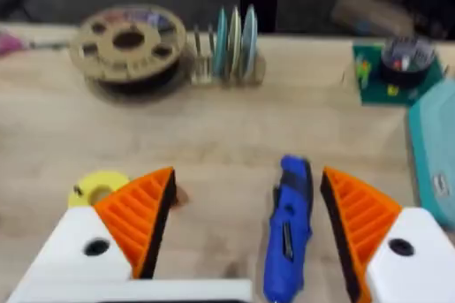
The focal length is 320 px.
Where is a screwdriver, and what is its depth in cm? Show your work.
Pixel: (290, 221)
Opposite edges: (270, 235), (308, 239)
Apparent span = √((308 − 270)² + (239 − 235)²) = 38 px
Physical span ≈ 4.9 cm
Depth = focal length × physical span ÷ apparent span = 320 × 4.9 ÷ 38 = 41.3 cm
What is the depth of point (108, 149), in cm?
51.6
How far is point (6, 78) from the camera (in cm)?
60.4
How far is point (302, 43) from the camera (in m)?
0.659
